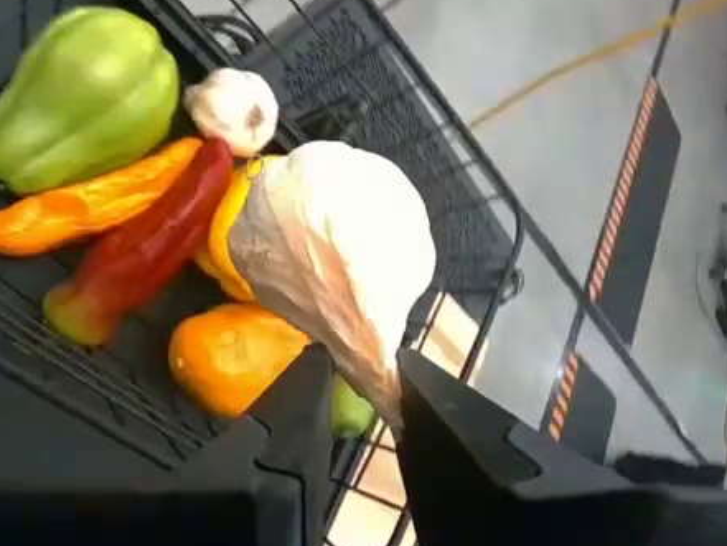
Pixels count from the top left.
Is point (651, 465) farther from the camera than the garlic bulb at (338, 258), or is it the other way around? Point (651, 465), I'd say.
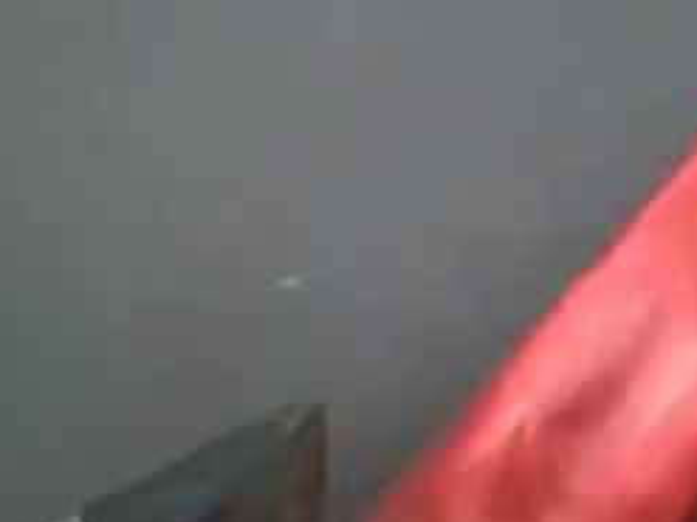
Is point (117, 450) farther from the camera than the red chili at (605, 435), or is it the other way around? Point (117, 450), I'd say.
